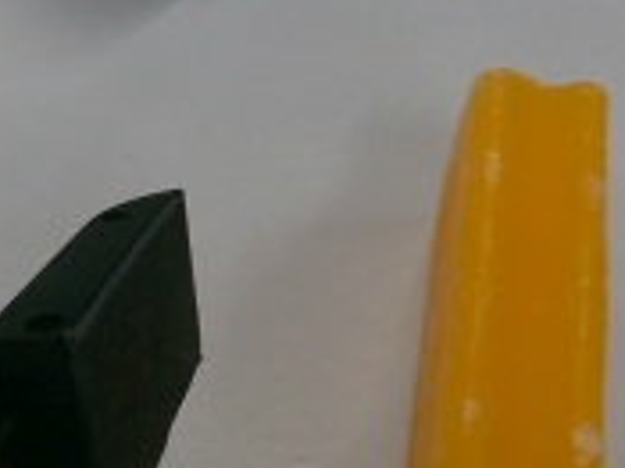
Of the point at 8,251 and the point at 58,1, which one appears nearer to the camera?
the point at 8,251

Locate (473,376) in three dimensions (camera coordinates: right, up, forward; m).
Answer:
(0.029, -0.026, 0.136)

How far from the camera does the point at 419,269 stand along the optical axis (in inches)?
8.42

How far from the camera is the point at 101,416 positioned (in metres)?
0.080

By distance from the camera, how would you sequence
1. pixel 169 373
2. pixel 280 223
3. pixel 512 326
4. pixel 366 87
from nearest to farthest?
pixel 169 373 → pixel 512 326 → pixel 280 223 → pixel 366 87

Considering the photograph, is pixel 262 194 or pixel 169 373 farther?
pixel 262 194

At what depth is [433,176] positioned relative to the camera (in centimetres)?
22.8

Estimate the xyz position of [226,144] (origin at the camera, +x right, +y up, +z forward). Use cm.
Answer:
(-2.5, 2.6, 23.1)

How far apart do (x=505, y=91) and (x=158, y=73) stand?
12.0 centimetres

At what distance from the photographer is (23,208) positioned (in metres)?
0.221

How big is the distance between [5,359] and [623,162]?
202 millimetres

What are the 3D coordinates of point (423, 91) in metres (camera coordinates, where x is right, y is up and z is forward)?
(0.035, 0.044, 0.242)

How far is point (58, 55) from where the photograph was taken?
24.5 cm

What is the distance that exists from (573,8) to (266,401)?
0.166 meters

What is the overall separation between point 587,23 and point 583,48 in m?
0.011

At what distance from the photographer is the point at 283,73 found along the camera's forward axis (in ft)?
0.799

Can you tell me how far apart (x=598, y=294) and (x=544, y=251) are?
13 mm

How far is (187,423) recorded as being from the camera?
0.634 feet

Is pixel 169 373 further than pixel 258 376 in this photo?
No

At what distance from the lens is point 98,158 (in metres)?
0.229

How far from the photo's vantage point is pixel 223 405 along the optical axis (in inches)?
7.69

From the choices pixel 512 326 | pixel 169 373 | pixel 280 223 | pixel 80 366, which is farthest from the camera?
pixel 280 223
